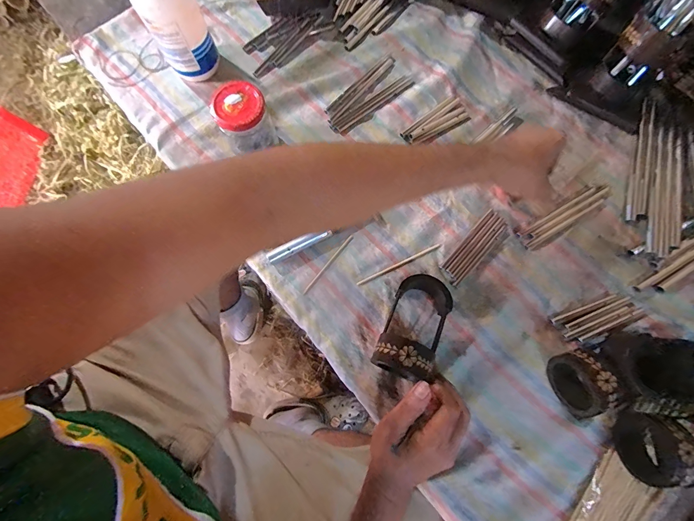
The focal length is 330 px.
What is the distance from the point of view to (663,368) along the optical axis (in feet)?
1.198

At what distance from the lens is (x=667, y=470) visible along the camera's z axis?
323 mm

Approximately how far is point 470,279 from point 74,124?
113.5 cm

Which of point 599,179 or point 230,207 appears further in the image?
point 599,179

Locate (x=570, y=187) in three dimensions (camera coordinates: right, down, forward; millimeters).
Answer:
(312, -102, 455)

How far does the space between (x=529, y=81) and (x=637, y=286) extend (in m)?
0.333

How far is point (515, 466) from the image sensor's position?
1.224ft

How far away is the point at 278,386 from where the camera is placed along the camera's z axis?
0.925 metres

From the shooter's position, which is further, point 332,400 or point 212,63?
point 332,400

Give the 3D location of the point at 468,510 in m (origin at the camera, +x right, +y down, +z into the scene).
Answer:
(0.138, 0.281, 0.368)

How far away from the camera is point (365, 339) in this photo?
41.9 centimetres

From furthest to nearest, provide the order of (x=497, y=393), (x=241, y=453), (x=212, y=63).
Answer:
1. (x=212, y=63)
2. (x=241, y=453)
3. (x=497, y=393)

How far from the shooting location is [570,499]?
1.197 feet

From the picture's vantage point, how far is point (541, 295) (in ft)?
1.379

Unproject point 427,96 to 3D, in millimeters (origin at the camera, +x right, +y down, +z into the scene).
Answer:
(122, -247, 492)

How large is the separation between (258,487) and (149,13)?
0.620 metres

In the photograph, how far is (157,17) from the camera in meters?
0.408

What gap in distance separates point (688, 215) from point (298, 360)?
84.3 centimetres

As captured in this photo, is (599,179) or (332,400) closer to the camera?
(599,179)

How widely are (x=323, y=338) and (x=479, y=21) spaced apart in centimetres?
55.2

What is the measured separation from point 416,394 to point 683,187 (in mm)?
466

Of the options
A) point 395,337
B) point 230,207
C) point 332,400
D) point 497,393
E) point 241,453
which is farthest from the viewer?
point 332,400

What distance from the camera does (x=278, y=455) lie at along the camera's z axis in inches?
18.04
